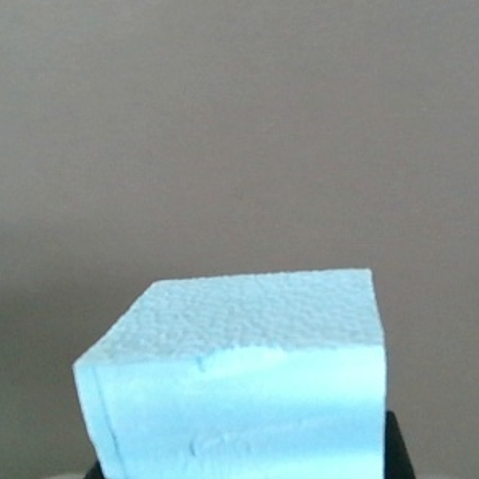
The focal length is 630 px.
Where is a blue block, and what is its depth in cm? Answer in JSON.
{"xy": [233, 390], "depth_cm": 11.1}
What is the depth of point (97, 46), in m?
0.524
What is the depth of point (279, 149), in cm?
53.3
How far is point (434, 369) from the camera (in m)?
0.570
